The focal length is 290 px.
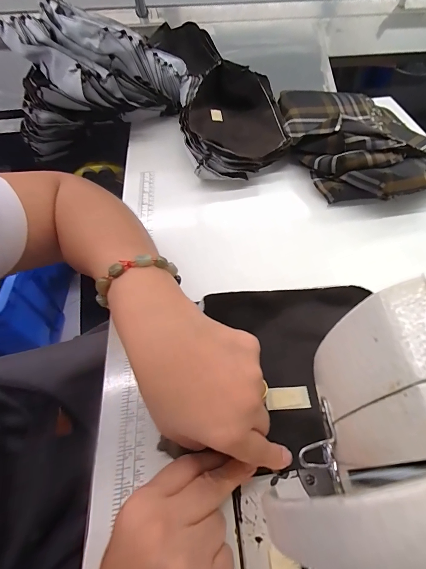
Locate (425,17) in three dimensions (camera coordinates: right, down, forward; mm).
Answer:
(601, -752, 705)

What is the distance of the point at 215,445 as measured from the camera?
0.202 m

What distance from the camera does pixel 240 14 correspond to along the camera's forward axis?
0.714 m

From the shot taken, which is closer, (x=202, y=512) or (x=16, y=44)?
(x=202, y=512)

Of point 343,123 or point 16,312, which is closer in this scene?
point 343,123

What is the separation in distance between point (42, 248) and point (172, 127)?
0.363 metres

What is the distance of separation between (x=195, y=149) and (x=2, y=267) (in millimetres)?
289

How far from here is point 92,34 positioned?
0.426 meters

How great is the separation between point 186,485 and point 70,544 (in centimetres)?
27.7

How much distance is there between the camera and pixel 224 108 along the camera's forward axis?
0.511 metres

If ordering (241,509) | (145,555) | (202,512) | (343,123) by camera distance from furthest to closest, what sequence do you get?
(343,123), (241,509), (202,512), (145,555)

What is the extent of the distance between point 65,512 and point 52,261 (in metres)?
0.305

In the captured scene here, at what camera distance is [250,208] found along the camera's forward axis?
1.420ft

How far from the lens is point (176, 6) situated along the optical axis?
71.4 cm

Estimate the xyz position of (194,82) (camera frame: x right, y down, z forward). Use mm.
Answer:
(-30, -360, 499)

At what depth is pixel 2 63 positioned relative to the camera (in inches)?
28.91

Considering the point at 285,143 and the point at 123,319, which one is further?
the point at 285,143

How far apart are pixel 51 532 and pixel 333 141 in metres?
0.599

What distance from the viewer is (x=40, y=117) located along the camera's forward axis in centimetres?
47.3

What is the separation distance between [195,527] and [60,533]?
29.2 cm

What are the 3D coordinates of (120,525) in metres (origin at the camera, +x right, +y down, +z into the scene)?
(-0.051, 0.137, 0.190)

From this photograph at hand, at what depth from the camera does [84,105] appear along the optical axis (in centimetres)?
46.6

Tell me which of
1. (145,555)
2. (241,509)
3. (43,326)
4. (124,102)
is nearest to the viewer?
(145,555)
